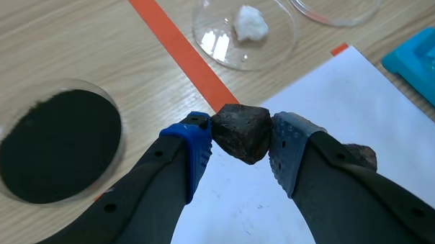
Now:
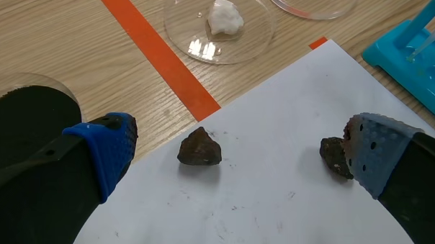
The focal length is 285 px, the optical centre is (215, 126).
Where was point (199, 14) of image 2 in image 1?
[226, 20]
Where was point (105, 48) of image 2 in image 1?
[138, 53]
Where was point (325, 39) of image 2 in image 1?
[347, 45]
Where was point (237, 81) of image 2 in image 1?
[262, 87]
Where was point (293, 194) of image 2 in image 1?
hidden
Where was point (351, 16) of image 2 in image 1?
[372, 22]
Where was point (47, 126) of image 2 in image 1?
[89, 128]
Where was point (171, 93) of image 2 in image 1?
[201, 98]
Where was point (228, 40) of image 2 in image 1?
[253, 46]
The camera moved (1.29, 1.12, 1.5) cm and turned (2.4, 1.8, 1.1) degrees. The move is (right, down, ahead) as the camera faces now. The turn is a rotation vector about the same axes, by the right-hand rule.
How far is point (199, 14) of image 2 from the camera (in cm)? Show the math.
In image 1: (226, 20)
Lens distortion: small
Corrected for the turn = (226, 20) rotated by (-2.4, -1.8, -1.1) degrees = (215, 33)
Disparity in y = 33 - 14 = 19 px
Pixels from centre = 33 - 126 = -93 px
Depth = (focal length · move down - pixels from centre · move ahead) / disparity = (285 · 1.12 - (-93) · 1.5) / 19 = (319.2 - (-139.5)) / 19 = 458.7 / 19 = 24.1 cm
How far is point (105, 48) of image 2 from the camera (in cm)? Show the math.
In image 1: (138, 53)
Lens distortion: small
Corrected for the turn = (138, 53) rotated by (-2.4, -1.8, -1.1) degrees = (128, 67)
Disparity in x = 128 - 105 = 23 px
Pixels from centre = 128 - 215 = -87 px
Depth = (focal length · move right - pixels from centre · move ahead) / disparity = (285 · 1.29 - (-87) · 1.5) / 23 = (367.65 - (-130.5)) / 23 = 498.15 / 23 = 21.7 cm
